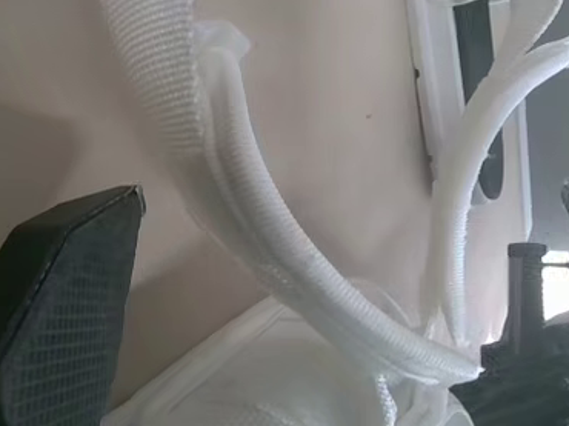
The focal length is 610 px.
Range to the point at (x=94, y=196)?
Its depth is about 86 millimetres.
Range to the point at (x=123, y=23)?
Its depth is about 83 millimetres.
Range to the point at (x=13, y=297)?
Its depth is about 64 millimetres.
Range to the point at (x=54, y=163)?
Its depth is about 99 millimetres.
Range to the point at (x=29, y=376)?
Its depth is about 63 millimetres.
